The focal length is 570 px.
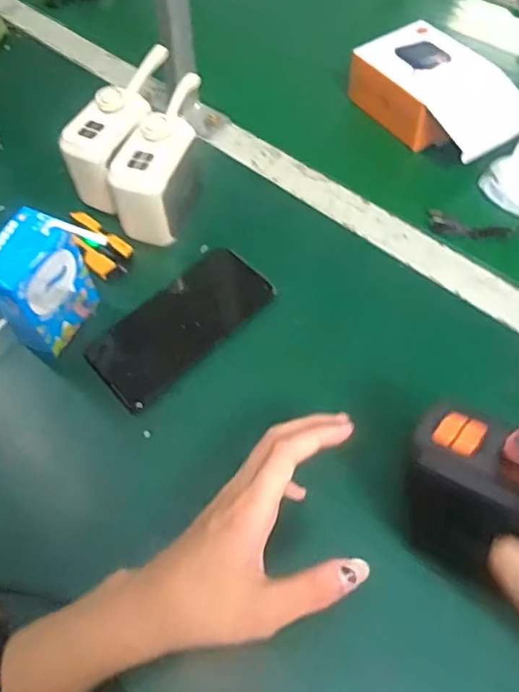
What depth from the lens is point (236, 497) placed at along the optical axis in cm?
33.1

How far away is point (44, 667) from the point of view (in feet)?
1.068

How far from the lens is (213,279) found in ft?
1.608

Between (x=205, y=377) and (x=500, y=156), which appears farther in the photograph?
(x=500, y=156)

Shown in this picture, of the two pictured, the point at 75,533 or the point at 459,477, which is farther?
the point at 75,533

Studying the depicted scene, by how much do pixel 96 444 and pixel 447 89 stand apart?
0.466 metres

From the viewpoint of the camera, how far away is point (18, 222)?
1.327ft

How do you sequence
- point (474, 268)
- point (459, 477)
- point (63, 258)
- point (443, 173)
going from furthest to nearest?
point (443, 173)
point (474, 268)
point (63, 258)
point (459, 477)

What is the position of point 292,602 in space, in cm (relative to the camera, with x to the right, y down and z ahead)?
(1.5, 12.4, 32.1)

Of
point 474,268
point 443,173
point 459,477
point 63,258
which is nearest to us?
point 459,477

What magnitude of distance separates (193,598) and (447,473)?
0.147 metres

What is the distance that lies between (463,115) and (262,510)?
16.79 inches

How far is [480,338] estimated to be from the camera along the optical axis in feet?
1.568

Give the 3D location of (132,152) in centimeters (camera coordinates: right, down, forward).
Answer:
(-11.0, -16.9, 46.1)

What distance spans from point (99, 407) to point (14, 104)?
1.433ft

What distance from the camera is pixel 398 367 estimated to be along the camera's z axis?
0.478 metres

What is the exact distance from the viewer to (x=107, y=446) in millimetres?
446

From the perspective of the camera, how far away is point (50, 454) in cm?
44.9

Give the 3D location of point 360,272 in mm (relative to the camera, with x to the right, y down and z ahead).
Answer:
(87, -70, 503)

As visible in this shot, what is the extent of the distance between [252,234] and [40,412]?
237mm

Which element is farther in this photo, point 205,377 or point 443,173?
point 443,173

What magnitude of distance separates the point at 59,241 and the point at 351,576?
0.933ft

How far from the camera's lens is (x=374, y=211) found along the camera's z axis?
0.540 m
